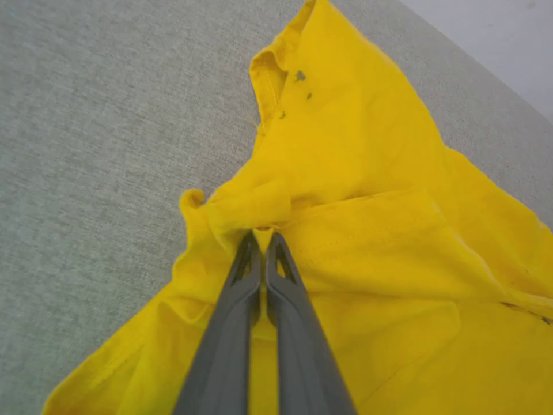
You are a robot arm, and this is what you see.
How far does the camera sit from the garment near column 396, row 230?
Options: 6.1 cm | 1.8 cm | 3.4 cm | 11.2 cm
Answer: 11.2 cm
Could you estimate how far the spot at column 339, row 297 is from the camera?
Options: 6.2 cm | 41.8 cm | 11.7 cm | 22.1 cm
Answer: 11.7 cm
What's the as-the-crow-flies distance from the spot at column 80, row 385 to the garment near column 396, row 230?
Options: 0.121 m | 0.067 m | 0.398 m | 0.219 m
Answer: 0.121 m
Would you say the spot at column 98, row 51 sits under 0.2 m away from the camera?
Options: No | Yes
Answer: Yes
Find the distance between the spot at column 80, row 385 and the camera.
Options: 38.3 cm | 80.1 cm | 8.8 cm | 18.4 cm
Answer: 8.8 cm
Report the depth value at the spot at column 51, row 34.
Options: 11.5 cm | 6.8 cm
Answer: 11.5 cm
